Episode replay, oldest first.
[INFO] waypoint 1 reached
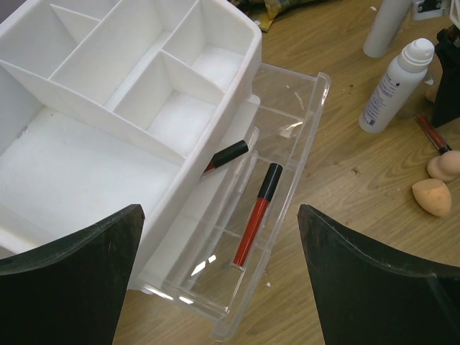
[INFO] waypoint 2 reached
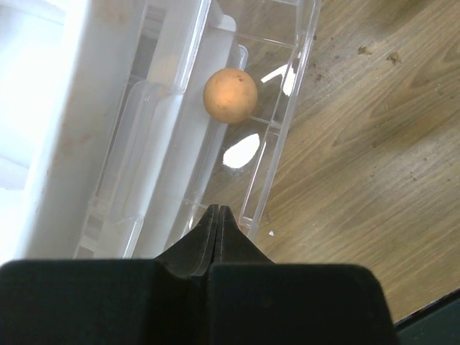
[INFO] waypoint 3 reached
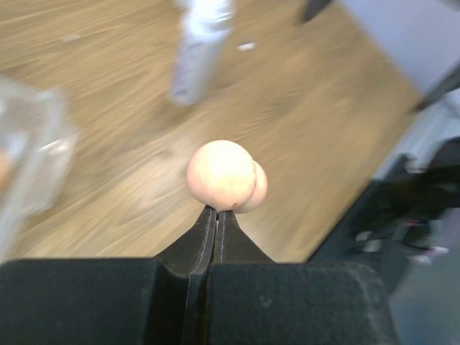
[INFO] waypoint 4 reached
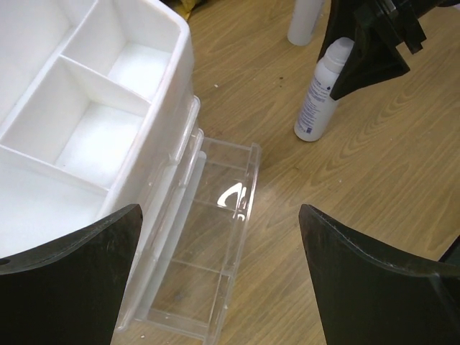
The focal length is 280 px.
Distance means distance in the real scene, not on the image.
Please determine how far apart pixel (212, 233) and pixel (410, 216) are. Best guess: 11.0 in.
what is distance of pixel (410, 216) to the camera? Around 15.4 in.
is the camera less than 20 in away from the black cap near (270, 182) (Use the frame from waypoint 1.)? Yes
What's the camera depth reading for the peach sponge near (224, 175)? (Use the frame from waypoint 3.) Close to 5.1 in.
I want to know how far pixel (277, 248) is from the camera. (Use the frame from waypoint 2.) The camera is 12.0 in from pixel (277, 248).
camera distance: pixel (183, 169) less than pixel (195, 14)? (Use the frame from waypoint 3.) No
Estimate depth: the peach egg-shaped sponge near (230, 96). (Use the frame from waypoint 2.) The camera is 7.4 in from the peach egg-shaped sponge near (230, 96).
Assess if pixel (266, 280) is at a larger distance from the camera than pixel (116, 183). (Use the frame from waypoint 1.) Yes
